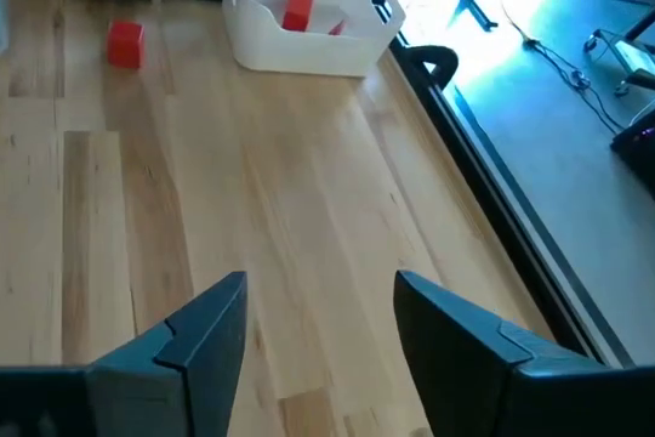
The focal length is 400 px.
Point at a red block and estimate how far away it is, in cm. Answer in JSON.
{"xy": [125, 35], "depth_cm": 38.2}
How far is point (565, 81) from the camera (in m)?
2.723
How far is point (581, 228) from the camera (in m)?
1.925
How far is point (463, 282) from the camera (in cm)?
37.7
